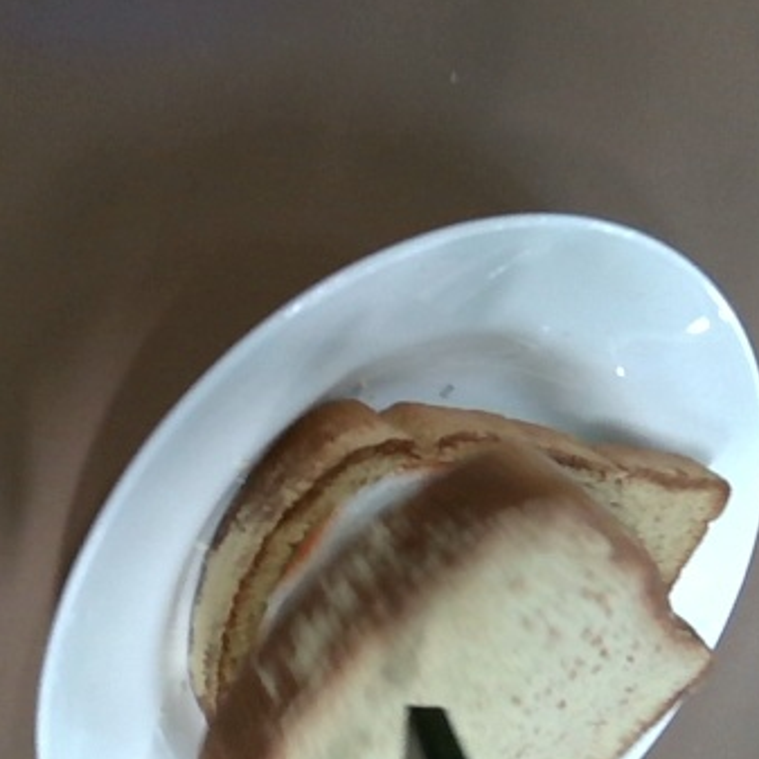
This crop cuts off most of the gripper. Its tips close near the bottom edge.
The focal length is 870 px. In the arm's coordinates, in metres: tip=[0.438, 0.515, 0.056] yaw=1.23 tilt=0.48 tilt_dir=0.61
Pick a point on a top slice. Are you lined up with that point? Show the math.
Top slice: at (465, 692)
Going straight down, the gripper lands at: (134, 618)
Offset right in the image ≈ 0.056 m
Offset up in the image ≈ -0.002 m
Image right, in the arm's axes = (cos(yaw), sin(yaw)) = (cos(1.23), sin(1.23)) = (0.334, 0.942)
Image up, in the arm's axes = (-sin(yaw), cos(yaw)) = (-0.942, 0.334)
Move = offset right · image right + offset up · image up = 0.056 · (0.334, 0.942) + (-0.002) · (-0.942, 0.334) = (0.021, 0.052) m
Target = tip + move = (0.438, 0.515) + (0.021, 0.052) = (0.459, 0.567) m
Distance to move = √(0.021² + 0.052²) = 0.056 m
Lined up (within 0.02 m)? 0.056 ≥ 0.02, so no
